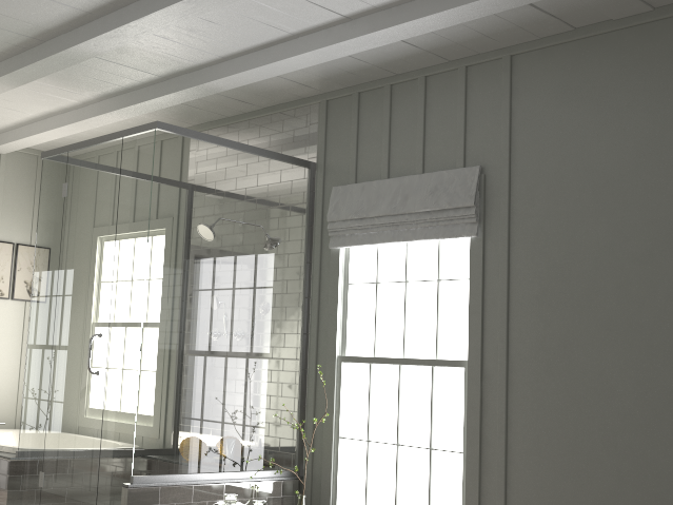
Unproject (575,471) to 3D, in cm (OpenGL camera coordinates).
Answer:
(107, -99, -440)

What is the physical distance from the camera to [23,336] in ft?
24.1

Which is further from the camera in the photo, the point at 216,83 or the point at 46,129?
the point at 46,129

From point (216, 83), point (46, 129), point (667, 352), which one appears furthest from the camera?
point (46, 129)

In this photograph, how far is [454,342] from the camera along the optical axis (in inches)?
196

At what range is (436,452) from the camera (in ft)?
16.2

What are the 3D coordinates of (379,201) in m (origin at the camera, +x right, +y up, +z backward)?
(0.24, 0.29, -5.31)

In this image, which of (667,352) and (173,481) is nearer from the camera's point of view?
(667,352)

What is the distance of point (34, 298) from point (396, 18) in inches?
111

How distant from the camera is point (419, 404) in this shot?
5039mm

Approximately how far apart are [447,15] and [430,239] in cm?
129

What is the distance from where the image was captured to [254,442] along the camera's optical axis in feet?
17.4

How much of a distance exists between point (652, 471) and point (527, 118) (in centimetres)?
176

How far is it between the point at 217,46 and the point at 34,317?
6.64 ft

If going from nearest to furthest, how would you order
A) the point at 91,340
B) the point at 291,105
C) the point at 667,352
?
the point at 667,352 → the point at 91,340 → the point at 291,105

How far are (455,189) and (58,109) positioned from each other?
294 cm

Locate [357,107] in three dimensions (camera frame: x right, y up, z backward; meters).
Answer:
(0.12, 0.86, -5.57)

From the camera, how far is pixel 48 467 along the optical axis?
17.2 feet

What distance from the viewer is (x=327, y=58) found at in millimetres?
4837

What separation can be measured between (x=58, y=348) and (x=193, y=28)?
202cm

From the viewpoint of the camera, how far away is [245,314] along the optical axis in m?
5.32

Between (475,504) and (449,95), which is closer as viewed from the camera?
(475,504)

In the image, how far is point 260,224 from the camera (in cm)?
544
